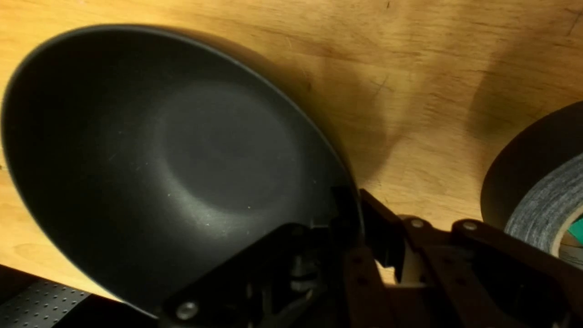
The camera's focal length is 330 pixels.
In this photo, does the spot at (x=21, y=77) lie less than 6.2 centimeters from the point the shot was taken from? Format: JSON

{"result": false}

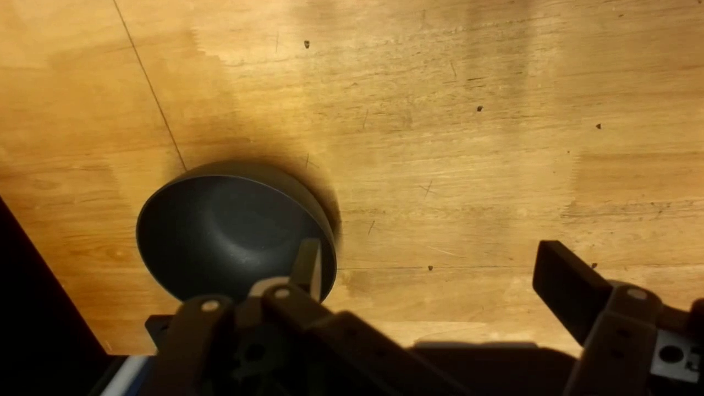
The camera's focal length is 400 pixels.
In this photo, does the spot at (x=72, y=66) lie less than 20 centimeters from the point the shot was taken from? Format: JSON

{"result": false}

